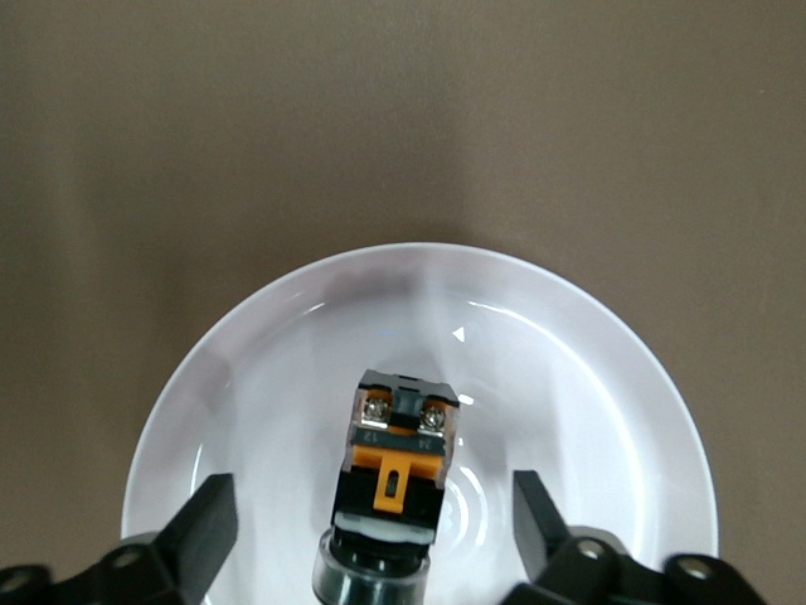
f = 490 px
In my own camera frame, to point at the pink plate near (579, 354) I have to go up.
Measured against the claw, the pink plate near (579, 354) lies right.
